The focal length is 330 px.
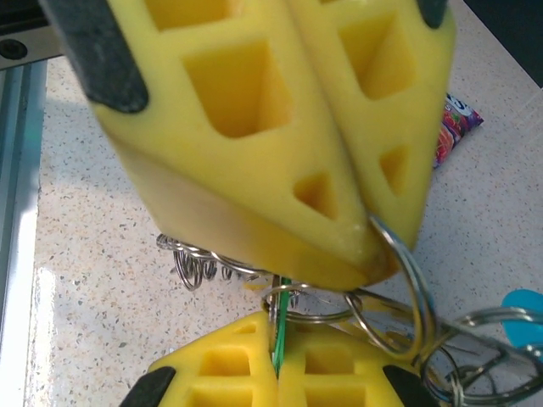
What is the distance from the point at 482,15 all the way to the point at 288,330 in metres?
0.762

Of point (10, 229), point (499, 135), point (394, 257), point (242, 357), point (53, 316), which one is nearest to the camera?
point (394, 257)

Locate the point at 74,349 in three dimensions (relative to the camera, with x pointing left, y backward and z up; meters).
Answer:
(0.144, -0.238, -0.104)

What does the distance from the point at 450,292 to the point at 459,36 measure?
479mm

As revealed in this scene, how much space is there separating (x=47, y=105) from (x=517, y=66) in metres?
0.692

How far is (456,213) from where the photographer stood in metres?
0.367

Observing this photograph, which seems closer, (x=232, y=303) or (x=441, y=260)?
(x=232, y=303)

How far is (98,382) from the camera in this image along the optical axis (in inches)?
9.09

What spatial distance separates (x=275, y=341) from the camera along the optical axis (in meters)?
0.069

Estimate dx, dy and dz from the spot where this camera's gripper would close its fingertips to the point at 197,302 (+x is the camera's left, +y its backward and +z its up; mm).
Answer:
(63, -177, -43)

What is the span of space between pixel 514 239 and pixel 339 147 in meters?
0.417

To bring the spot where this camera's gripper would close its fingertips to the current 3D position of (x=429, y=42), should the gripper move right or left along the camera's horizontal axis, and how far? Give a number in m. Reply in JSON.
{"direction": "right", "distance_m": 0.021}

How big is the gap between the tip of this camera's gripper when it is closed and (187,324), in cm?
19.0

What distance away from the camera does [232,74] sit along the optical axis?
1.55 inches

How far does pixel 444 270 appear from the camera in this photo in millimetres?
328

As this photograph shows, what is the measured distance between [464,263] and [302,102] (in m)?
0.361

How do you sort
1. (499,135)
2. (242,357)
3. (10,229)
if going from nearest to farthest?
1. (242,357)
2. (10,229)
3. (499,135)

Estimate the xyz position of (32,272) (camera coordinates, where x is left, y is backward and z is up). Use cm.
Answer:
(19.1, -26.1, -5.2)

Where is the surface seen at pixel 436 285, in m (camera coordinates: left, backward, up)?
(-0.157, -0.317, -0.075)

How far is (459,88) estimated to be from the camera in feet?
1.604

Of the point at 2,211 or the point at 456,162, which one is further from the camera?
the point at 456,162

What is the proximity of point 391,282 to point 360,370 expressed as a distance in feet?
0.881

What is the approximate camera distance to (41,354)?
0.233 metres

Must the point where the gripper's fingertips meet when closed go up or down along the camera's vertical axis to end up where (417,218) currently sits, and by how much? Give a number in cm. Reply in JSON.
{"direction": "up", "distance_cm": 3.3}

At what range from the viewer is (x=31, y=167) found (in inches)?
12.07

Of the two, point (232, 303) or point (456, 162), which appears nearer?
point (232, 303)

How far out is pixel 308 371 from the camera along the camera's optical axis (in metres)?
0.071
